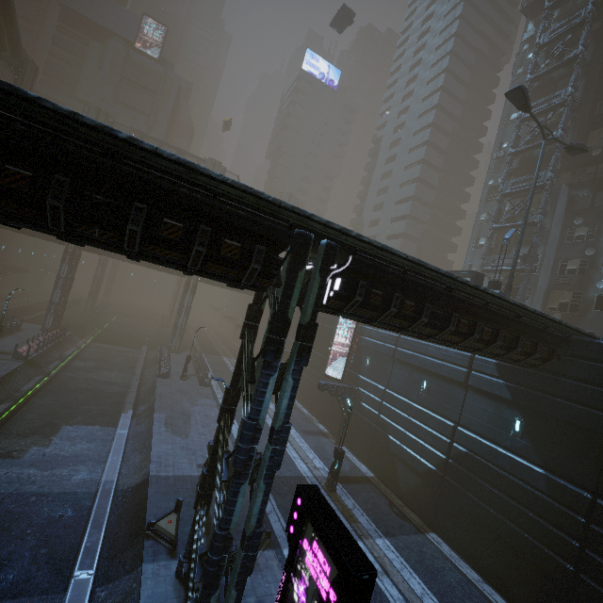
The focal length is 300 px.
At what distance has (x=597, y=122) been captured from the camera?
27.0 m

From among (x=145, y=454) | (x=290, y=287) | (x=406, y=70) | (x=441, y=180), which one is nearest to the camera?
(x=290, y=287)

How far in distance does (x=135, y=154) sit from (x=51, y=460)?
17.9 metres

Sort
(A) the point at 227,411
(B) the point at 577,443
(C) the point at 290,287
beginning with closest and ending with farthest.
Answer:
1. (C) the point at 290,287
2. (A) the point at 227,411
3. (B) the point at 577,443

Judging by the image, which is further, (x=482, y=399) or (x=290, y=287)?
(x=482, y=399)

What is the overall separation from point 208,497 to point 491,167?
42.6 m

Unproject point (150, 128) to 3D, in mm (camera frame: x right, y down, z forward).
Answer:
(-28840, -32973, 57500)

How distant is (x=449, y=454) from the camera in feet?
56.0

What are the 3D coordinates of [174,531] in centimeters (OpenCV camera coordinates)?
(-491, 892, 1167)

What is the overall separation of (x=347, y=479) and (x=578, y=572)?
37.1 feet

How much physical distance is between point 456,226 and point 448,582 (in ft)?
162

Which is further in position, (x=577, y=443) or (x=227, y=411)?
(x=577, y=443)

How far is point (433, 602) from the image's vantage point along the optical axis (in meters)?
12.1

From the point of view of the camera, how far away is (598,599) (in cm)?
1077

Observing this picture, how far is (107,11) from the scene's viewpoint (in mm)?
55406

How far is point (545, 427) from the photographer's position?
44.4 feet

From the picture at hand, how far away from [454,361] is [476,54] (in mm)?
59432

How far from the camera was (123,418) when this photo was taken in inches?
811

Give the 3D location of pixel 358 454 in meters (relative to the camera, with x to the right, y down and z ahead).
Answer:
(4.43, 11.89, 23.42)

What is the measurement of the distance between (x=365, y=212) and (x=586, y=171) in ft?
110

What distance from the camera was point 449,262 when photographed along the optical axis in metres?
51.0

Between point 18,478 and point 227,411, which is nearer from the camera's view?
point 227,411

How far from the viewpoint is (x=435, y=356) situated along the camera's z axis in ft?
63.1
